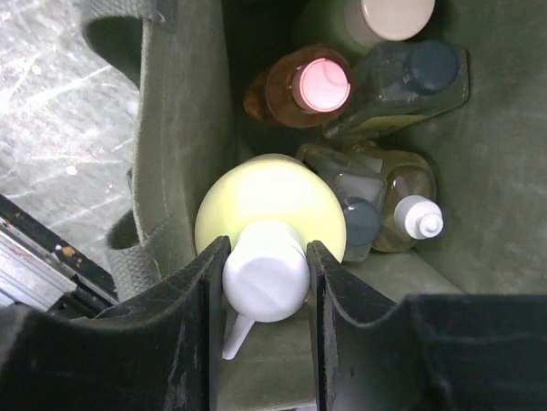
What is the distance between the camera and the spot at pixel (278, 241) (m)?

About 0.130 meters.

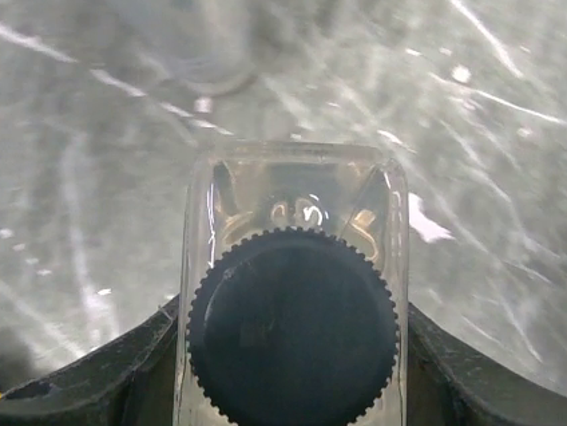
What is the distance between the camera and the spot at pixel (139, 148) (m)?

About 0.290 meters.

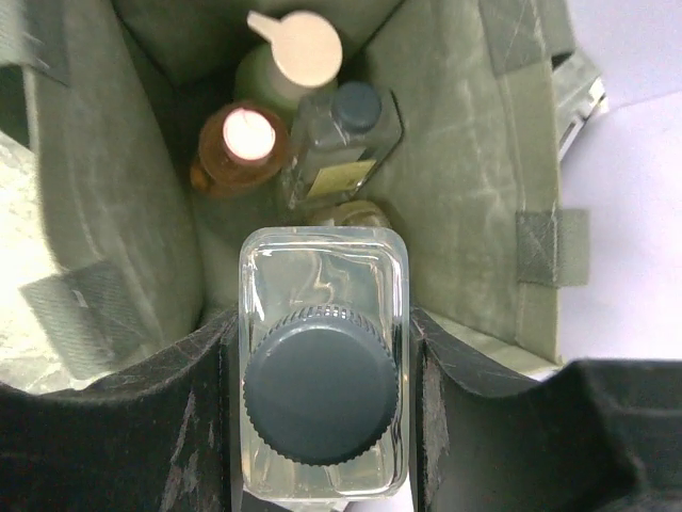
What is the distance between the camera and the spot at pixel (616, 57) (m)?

About 0.537 meters.

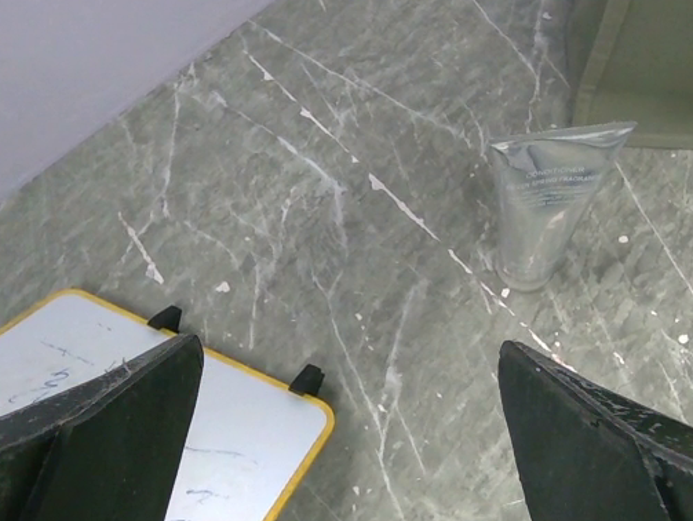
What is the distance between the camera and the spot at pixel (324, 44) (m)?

About 0.616 meters.

